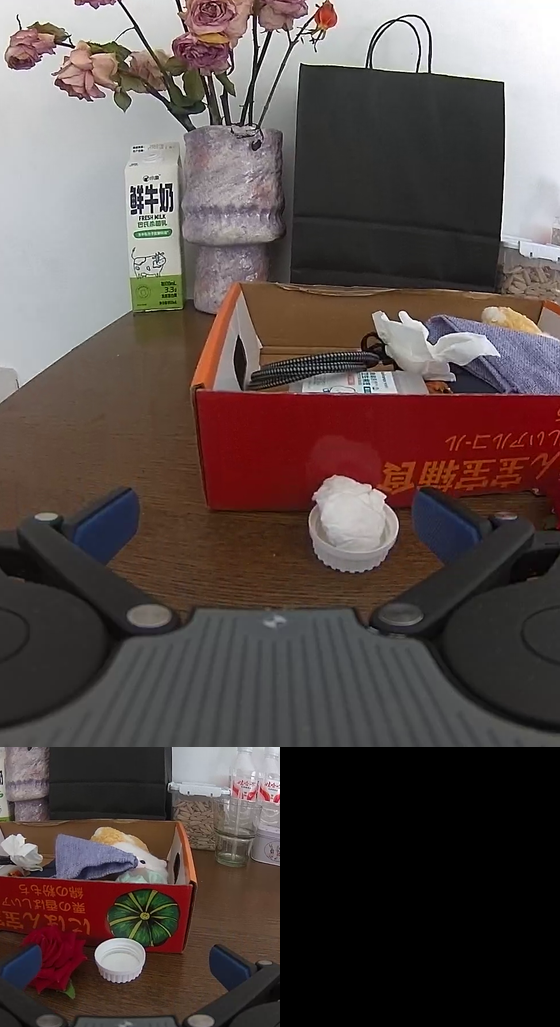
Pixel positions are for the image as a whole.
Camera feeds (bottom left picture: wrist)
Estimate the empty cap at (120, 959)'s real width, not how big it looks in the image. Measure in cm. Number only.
4.0
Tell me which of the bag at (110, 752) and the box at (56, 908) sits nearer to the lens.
box
